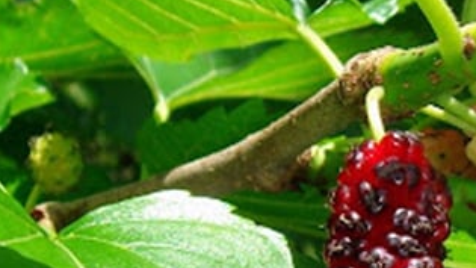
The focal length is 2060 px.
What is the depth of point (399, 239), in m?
0.207
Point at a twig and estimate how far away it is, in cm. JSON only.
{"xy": [245, 155], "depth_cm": 23.6}
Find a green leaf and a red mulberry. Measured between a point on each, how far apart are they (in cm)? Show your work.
Green leaf: at (281, 58), depth: about 28.1 cm
Red mulberry: at (387, 250), depth: about 20.8 cm
Offset across the image: about 2.9 cm
Depth offset = 28.1 - 20.8 = 7.3 cm
Straight-line distance = sqrt(offset across the image^2 + depth offset^2) = sqrt(2.9^2 + 7.3^2) = 7.9 cm
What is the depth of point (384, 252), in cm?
20.8
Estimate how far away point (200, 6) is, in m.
0.245
